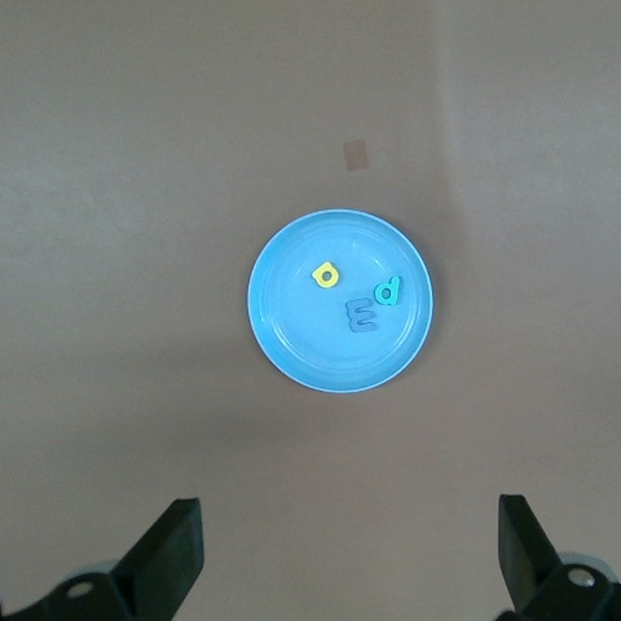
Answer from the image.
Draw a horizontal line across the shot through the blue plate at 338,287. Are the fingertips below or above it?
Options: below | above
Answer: below
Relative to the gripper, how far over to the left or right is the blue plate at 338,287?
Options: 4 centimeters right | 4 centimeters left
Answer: 4 centimeters left
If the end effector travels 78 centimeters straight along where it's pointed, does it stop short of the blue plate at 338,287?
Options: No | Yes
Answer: No
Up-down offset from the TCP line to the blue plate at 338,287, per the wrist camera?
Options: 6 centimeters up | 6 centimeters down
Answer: 6 centimeters up
